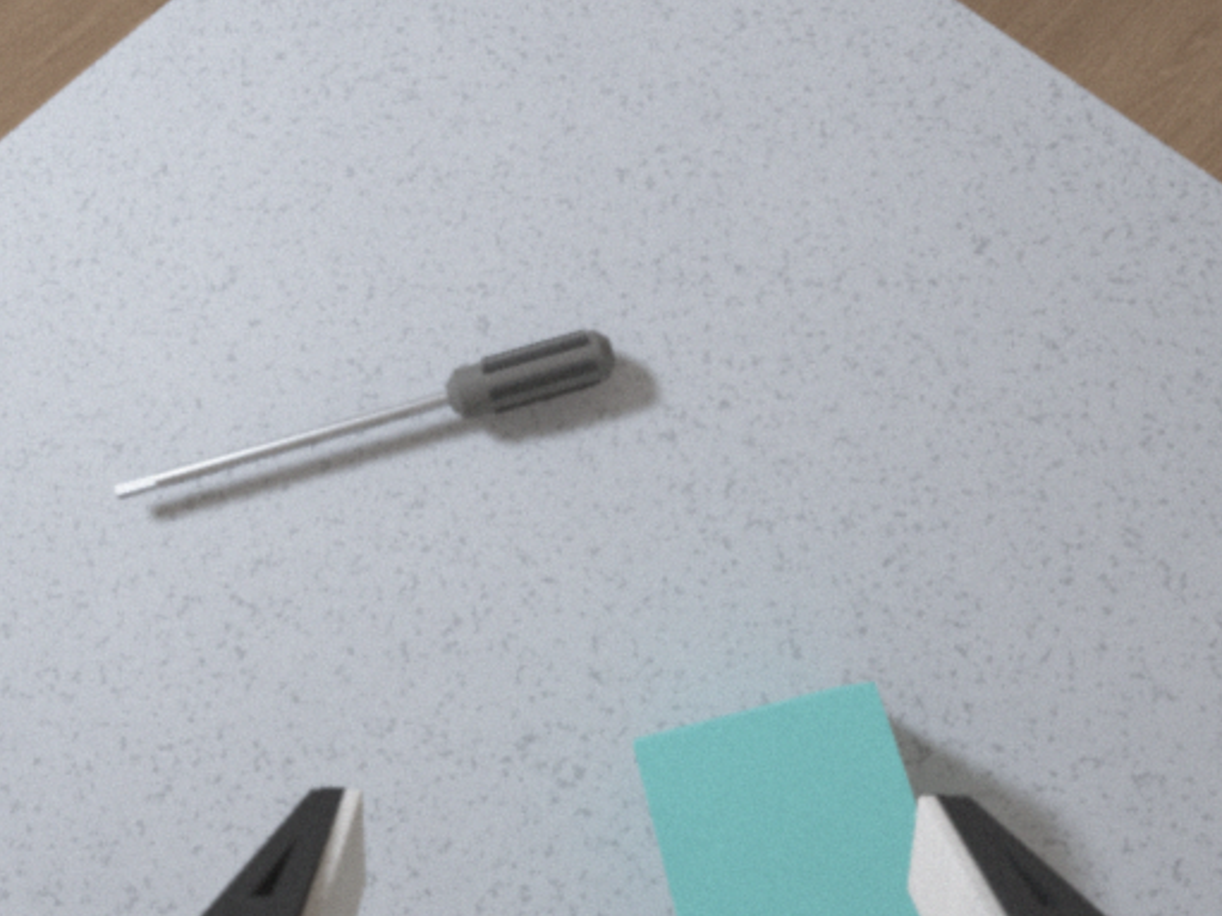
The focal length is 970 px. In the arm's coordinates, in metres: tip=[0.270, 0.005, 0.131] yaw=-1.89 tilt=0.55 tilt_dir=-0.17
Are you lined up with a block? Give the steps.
Block: pixel (783, 831)
Going straight down, the gripper lands at: (643, 779)
Offset right in the picture ≈ 0.025 m
Offset up in the picture ≈ -0.005 m
Picture right, in the arm's axes = (cos(yaw), sin(yaw)) = (cos(-1.89), sin(-1.89)) = (-0.314, -0.949)
Picture up, in the arm's axes = (-sin(yaw), cos(yaw)) = (0.949, -0.314)
Move = offset right · picture right + offset up · picture up = 0.025 · (-0.314, -0.949) + (-0.005) · (0.949, -0.314) = (-0.013, -0.022) m
Target = tip + move = (0.270, 0.005) + (-0.013, -0.022) = (0.257, -0.017) m
Length of the move = √((-0.013)² + (-0.022)²) = 0.026 m
Lined up (within 0.02 m)? 0.026 ≥ 0.02, so no
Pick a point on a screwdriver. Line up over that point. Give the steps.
Screwdriver: pixel (465, 398)
Going straight down, the gripper lands at: (643, 779)
Offset right in the picture ≈ -0.042 m
Offset up in the picture ≈ 0.085 m
Picture right, in the arm's axes = (cos(yaw), sin(yaw)) = (cos(-1.89), sin(-1.89)) = (-0.314, -0.949)
Picture up, in the arm's axes = (-sin(yaw), cos(yaw)) = (0.949, -0.314)
Move = offset right · picture right + offset up · picture up = -0.042 · (-0.314, -0.949) + 0.085 · (0.949, -0.314) = (0.094, 0.013) m
Target = tip + move = (0.270, 0.005) + (0.094, 0.013) = (0.364, 0.018) m
Length of the move = √(0.094² + 0.013²) = 0.095 m
Lined up before the move (within 0.02 m)? 0.095 ≥ 0.02, so no
